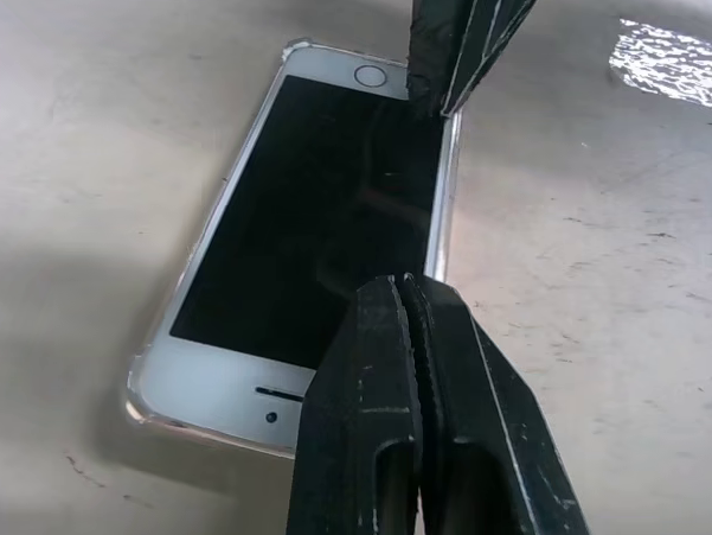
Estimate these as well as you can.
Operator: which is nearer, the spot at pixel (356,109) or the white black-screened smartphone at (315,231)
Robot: white black-screened smartphone at (315,231)
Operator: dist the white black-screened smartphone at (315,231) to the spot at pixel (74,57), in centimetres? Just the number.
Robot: 10.0
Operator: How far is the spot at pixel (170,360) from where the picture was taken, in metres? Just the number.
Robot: 0.094
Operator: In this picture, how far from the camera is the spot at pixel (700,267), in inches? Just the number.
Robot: 4.7
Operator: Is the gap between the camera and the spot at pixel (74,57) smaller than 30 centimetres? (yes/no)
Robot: Yes
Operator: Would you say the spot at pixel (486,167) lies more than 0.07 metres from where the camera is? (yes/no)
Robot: Yes
